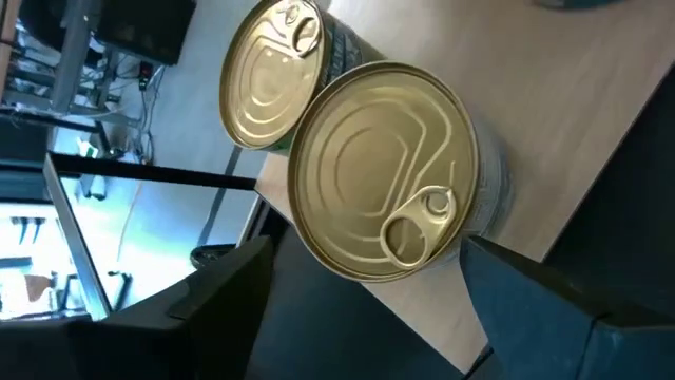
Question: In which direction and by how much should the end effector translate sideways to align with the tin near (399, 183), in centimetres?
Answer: 1.3 centimetres to the right

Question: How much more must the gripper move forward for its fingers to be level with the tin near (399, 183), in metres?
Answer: 0.031 metres

